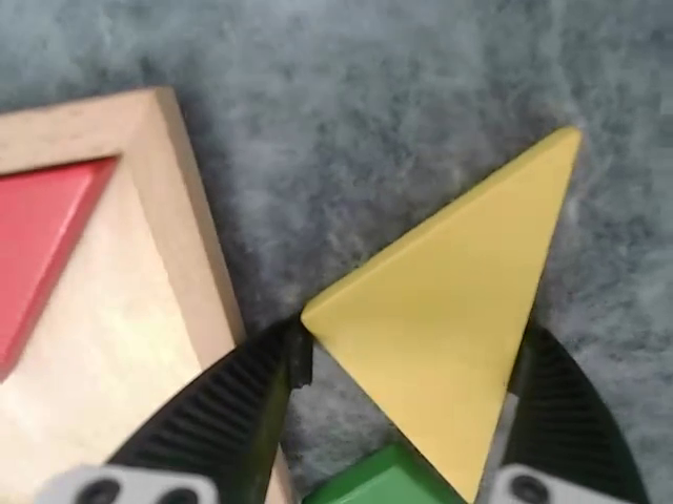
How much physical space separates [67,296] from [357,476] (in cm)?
8.7

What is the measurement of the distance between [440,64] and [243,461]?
3.15 inches

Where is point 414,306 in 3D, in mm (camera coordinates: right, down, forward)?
(15, 12, 105)

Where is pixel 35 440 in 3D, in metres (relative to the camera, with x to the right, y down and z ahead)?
(-0.086, 0.052, 0.132)

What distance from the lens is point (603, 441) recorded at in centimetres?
8.3

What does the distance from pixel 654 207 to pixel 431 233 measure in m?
0.05

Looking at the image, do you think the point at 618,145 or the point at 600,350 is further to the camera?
the point at 600,350

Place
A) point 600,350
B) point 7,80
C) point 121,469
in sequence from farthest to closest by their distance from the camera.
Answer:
point 600,350 > point 7,80 > point 121,469

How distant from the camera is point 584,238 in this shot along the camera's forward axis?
0.342 ft

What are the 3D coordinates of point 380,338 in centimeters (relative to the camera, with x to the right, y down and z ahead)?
(0.8, 2.0, 11.0)

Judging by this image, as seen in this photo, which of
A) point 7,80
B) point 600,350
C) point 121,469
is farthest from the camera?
point 600,350

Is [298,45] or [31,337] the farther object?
[31,337]

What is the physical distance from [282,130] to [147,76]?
0.03 m

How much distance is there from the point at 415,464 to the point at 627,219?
82mm

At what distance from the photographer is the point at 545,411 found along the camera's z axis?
0.294 feet

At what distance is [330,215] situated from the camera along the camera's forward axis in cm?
10.4

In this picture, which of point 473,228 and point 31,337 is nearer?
point 473,228

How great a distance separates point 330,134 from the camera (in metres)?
0.10

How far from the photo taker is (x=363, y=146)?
0.10 metres

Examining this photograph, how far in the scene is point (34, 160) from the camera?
9.1cm

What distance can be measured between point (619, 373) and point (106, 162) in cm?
12.8

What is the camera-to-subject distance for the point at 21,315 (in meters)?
0.11

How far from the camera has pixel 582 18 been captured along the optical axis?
0.284ft
